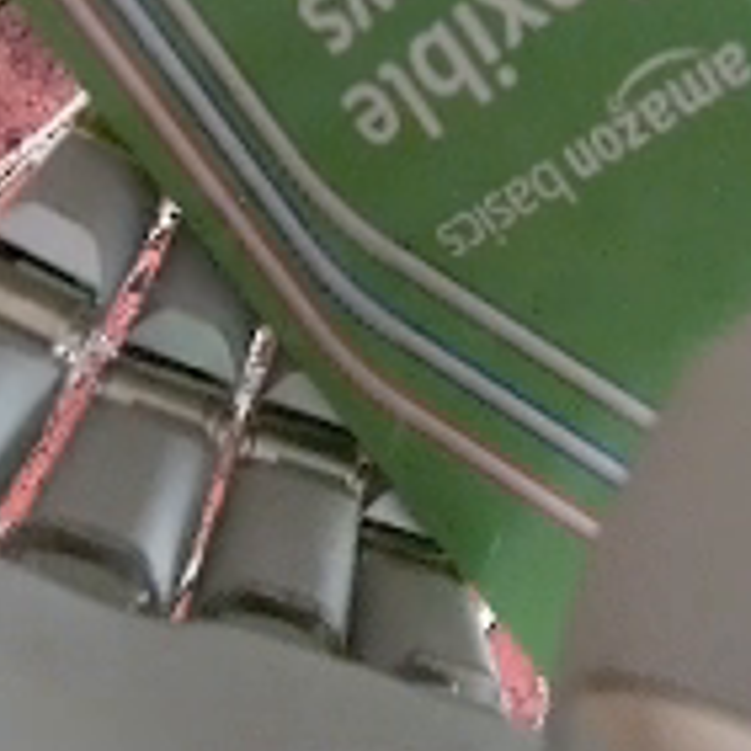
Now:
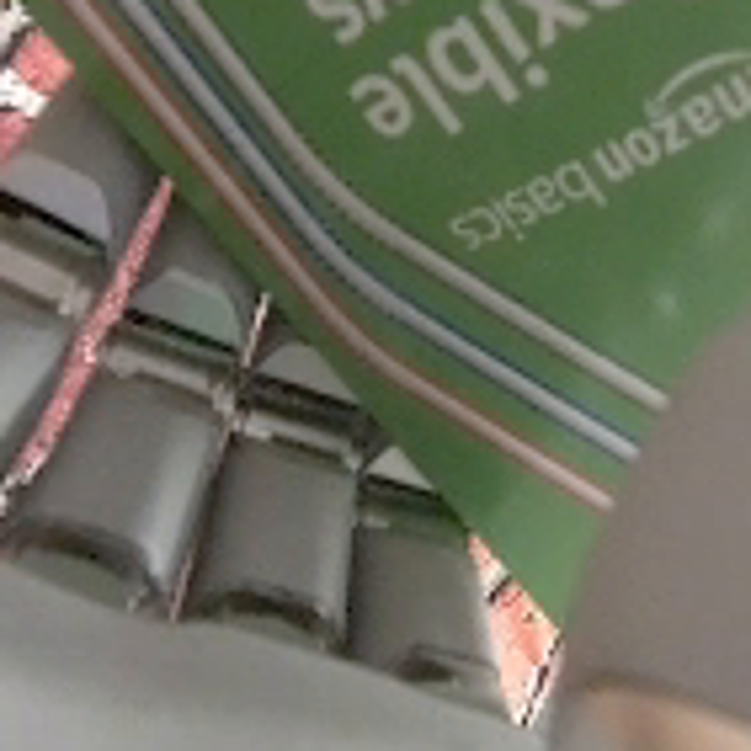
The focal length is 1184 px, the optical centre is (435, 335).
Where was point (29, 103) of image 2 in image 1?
hidden
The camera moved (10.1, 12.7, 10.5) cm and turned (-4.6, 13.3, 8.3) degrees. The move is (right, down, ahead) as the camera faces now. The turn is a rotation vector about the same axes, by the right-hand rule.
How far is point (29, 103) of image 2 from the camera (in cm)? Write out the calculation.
Match in image 1: hidden, so can't triangulate
Estimated depth ≈ 57.9 cm
